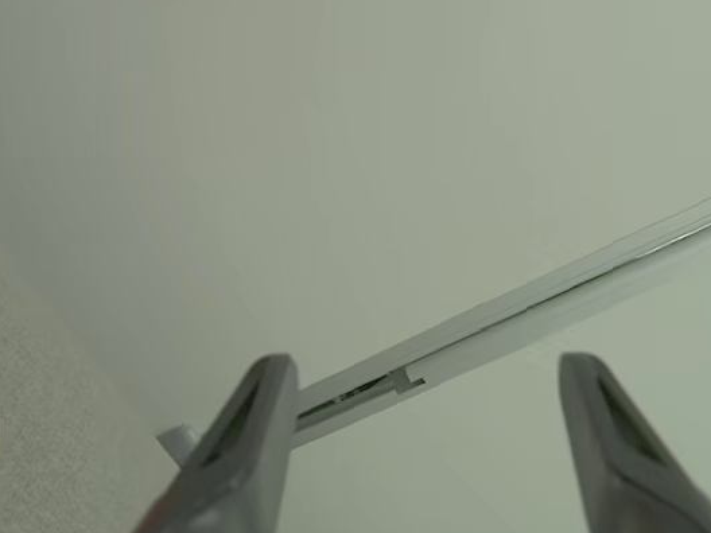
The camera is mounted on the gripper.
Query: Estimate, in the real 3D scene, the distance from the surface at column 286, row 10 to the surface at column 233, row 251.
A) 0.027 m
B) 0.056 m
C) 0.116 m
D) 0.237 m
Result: D
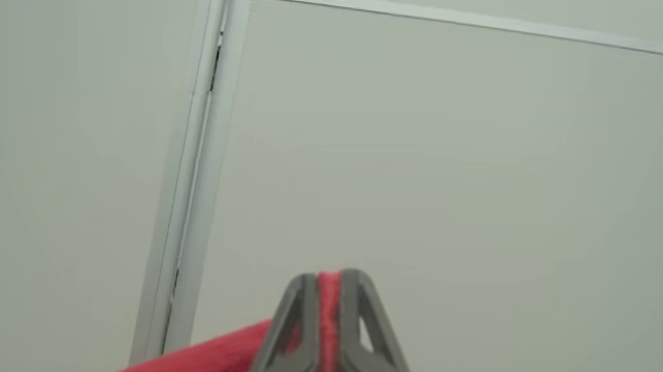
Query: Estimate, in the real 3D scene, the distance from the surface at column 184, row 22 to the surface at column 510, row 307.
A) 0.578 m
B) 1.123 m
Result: A
